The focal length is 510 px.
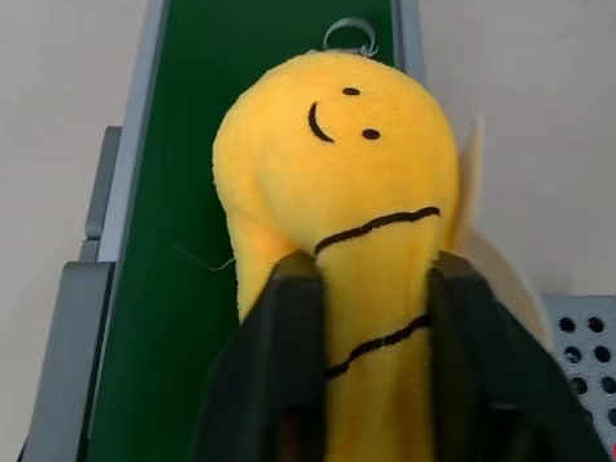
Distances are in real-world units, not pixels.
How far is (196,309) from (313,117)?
5.5 cm

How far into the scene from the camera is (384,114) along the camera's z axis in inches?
4.06

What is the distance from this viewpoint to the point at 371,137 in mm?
100

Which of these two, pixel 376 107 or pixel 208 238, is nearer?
pixel 376 107

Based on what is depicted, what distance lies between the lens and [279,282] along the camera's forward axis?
0.083 m

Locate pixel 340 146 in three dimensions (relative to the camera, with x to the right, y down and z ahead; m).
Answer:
(0.006, -0.016, 0.098)

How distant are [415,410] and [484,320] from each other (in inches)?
0.85

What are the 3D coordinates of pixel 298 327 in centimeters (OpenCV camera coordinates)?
(-0.1, 1.4, 7.2)

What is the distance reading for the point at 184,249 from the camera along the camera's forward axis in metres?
0.130

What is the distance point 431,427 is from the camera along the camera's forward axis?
84 mm

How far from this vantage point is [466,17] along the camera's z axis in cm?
26.6

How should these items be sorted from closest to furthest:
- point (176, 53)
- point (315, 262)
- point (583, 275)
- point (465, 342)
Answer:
point (465, 342) → point (315, 262) → point (176, 53) → point (583, 275)

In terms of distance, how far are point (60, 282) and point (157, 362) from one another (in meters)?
0.037

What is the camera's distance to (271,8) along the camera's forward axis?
0.531 feet

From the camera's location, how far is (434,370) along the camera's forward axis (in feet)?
0.270

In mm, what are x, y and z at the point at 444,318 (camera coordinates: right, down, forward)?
(21, 14, 78)

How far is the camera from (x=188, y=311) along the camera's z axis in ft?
0.405

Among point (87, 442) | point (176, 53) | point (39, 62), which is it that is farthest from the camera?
point (39, 62)

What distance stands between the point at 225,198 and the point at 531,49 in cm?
21.5

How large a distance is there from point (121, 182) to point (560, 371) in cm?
11.7

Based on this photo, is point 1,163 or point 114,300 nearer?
point 114,300

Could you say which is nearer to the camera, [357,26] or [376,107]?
[376,107]

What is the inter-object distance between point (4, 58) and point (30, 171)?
7.2 centimetres
